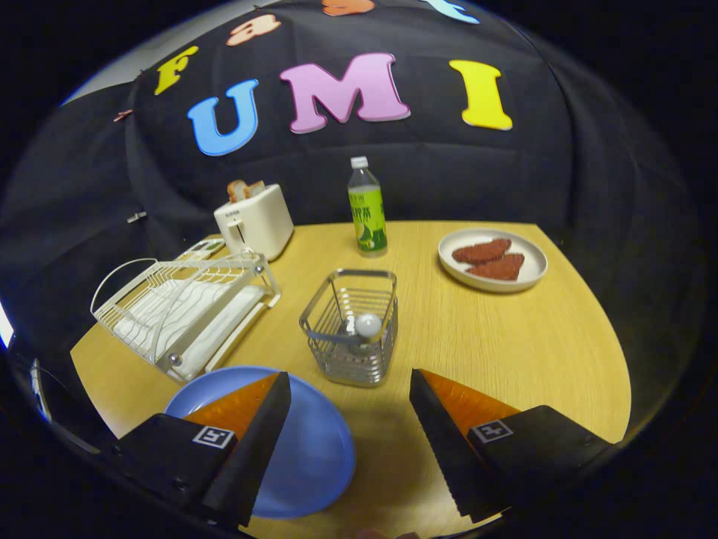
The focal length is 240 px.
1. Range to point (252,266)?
Approximately 35.5 cm
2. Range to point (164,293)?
Approximately 46.8 cm
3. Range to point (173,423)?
Approximately 5.5 cm
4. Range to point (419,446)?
Approximately 15.9 cm
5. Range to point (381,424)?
Approximately 19.0 cm
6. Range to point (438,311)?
Approximately 32.4 cm
